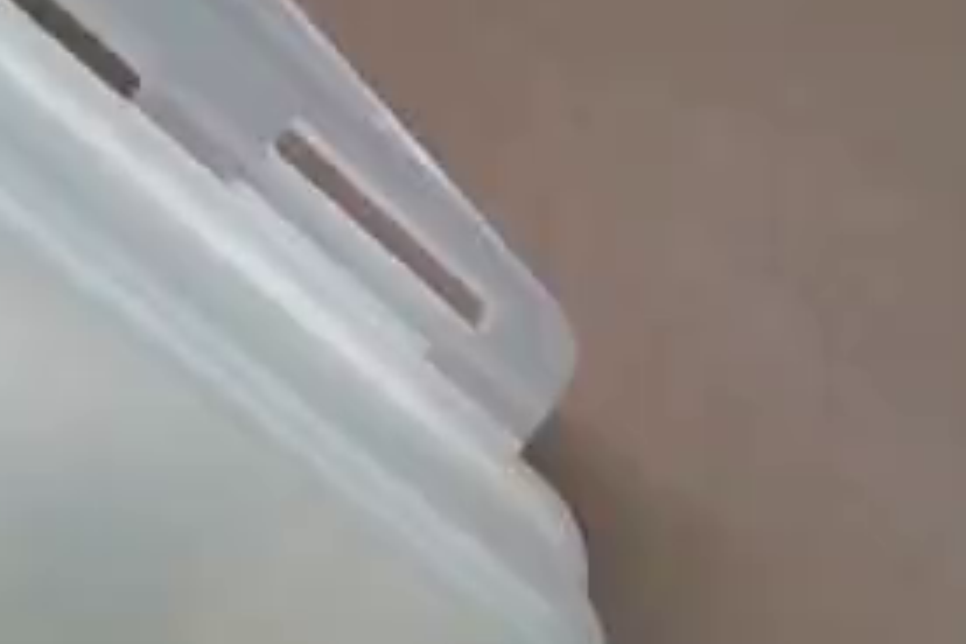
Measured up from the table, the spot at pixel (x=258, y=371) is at 10.2 centimeters.
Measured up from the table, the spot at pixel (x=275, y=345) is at 10.7 centimeters.
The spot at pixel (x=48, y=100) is 11.4 centimeters above the table.
